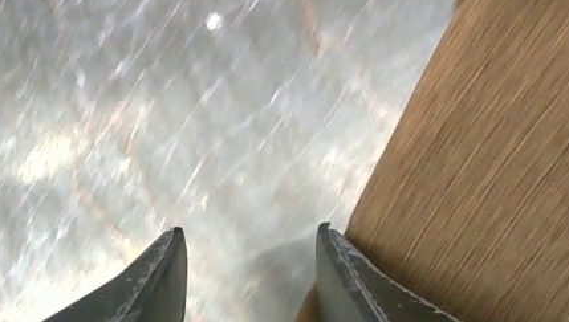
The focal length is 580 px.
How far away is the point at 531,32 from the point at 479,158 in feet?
0.096

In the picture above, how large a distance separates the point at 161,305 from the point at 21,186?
6.12 inches

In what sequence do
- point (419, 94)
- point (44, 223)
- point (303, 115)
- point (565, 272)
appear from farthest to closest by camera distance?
point (44, 223) → point (303, 115) → point (419, 94) → point (565, 272)

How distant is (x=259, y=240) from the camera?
16.7 cm

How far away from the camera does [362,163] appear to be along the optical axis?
15.3 cm

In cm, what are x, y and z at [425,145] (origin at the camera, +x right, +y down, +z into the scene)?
(3.3, -0.4, 13.9)

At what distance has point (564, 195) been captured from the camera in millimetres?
121

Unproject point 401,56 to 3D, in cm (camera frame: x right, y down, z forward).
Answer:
(3.0, -2.7, 15.1)

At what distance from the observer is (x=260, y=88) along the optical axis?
0.173m

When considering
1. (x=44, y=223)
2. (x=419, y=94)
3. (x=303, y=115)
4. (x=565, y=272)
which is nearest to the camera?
(x=565, y=272)

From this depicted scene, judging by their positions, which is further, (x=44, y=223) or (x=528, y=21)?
(x=44, y=223)

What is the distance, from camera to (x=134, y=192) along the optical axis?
19.6 centimetres

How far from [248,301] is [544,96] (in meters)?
0.095

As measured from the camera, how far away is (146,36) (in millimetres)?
202

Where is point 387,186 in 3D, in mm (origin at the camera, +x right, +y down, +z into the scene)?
(25, 6, 143)

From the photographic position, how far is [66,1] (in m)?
0.228

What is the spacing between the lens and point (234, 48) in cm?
18.1

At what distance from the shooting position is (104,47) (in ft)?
0.699

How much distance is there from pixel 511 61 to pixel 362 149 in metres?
0.043

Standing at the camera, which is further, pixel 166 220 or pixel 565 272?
pixel 166 220

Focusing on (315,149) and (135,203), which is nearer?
(315,149)
